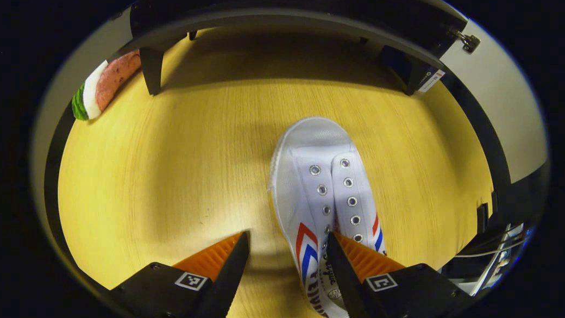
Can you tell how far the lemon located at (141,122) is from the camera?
Lemon not visible.

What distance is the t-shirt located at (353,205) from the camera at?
Not in the image.

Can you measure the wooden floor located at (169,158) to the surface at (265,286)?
0.185 m.

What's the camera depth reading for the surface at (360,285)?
0.065 m.

